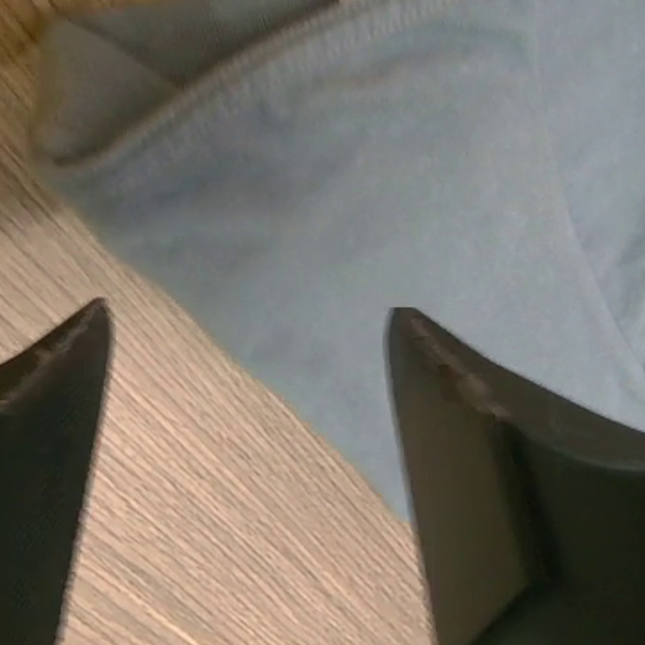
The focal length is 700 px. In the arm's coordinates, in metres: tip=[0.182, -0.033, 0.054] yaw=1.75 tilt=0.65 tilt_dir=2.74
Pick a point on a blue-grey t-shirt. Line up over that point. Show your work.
Blue-grey t-shirt: pixel (560, 142)
Spot straight below the gripper: (190, 254)
Gap right in the image ≈ 0.123 m
Gap up in the image ≈ 0.021 m
Image right, in the arm's axes = (cos(yaw), sin(yaw)) = (cos(1.75), sin(1.75)) = (-0.178, 0.984)
Image up, in the arm's axes = (-sin(yaw), cos(yaw)) = (-0.984, -0.178)
Move = gap right × image right + gap up × image up = 0.123 × (-0.178, 0.984) + 0.021 × (-0.984, -0.178) = (-0.043, 0.117) m
Goal = tip + move = (0.182, -0.033) + (-0.043, 0.117) = (0.139, 0.084) m
Distance to move = √((-0.043)² + 0.117²) = 0.125 m
Lined up before the move (within 0.02 m)? 0.125 ≥ 0.02, so no
